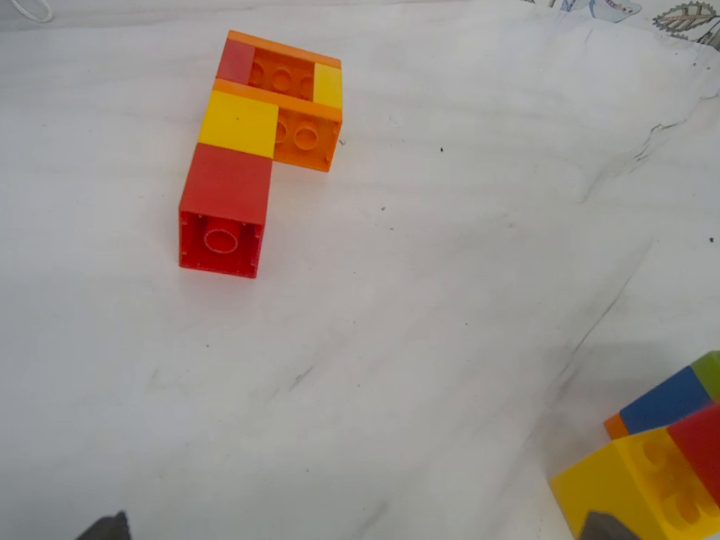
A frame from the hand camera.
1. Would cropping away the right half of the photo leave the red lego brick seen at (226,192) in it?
yes
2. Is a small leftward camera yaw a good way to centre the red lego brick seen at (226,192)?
yes
